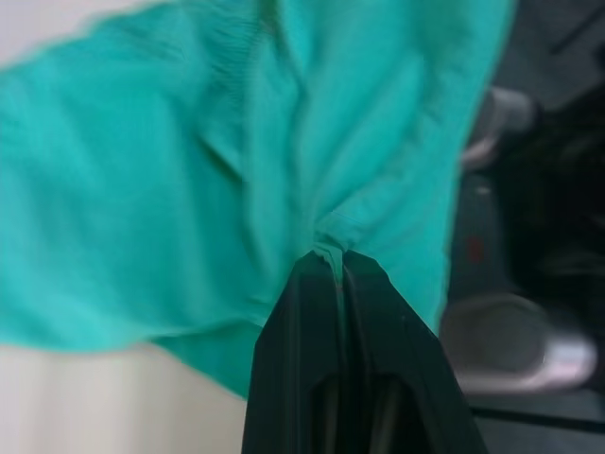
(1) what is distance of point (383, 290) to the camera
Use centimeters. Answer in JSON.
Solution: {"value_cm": 7.4}
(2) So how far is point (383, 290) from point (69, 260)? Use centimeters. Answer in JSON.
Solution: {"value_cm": 14.1}
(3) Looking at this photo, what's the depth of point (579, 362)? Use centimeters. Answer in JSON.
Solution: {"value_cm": 30.3}
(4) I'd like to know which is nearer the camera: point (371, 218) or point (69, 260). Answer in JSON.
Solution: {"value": "point (371, 218)"}
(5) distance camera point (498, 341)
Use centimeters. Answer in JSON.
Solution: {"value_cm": 33.2}
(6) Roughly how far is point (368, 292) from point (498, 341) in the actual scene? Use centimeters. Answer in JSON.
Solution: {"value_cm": 32.0}
